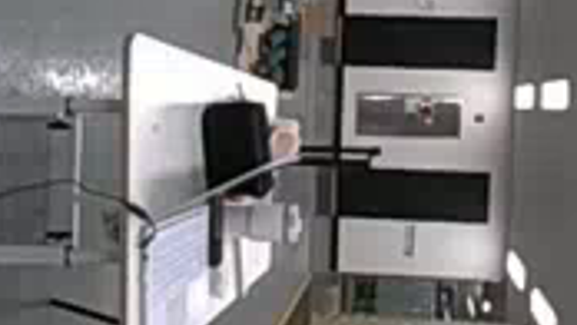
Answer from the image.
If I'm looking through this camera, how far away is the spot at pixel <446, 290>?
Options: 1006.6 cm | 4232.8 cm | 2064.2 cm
1006.6 cm

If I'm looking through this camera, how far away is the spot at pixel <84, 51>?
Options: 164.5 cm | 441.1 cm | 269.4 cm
269.4 cm

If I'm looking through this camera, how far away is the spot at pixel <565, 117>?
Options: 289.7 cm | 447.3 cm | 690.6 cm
690.6 cm

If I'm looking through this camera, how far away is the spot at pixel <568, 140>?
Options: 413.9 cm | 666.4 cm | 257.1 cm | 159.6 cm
666.4 cm

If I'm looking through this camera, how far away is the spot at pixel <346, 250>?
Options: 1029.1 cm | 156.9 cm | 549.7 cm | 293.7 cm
1029.1 cm

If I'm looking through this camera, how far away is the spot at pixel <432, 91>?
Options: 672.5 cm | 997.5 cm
997.5 cm

